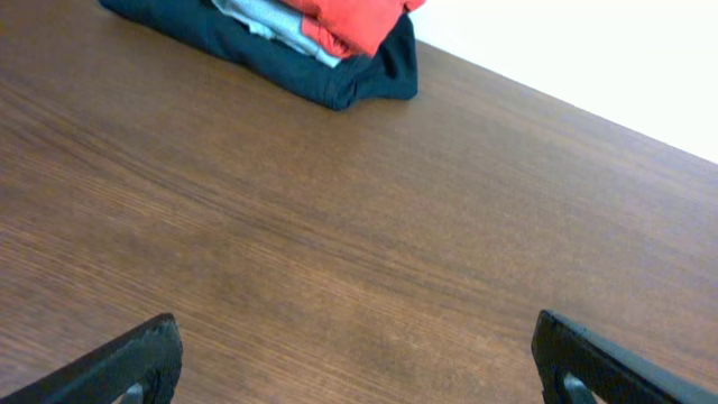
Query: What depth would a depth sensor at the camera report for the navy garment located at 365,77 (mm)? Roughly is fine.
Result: 354
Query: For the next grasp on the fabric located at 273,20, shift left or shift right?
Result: left
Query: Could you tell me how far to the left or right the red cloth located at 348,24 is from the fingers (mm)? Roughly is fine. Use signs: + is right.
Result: -10
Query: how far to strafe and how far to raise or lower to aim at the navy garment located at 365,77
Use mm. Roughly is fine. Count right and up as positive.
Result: [+5, +25]
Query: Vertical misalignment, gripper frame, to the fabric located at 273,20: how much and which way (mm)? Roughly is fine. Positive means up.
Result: +76
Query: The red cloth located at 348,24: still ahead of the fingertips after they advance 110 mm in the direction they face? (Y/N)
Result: Y.
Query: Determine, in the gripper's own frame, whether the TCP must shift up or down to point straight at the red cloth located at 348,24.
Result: up
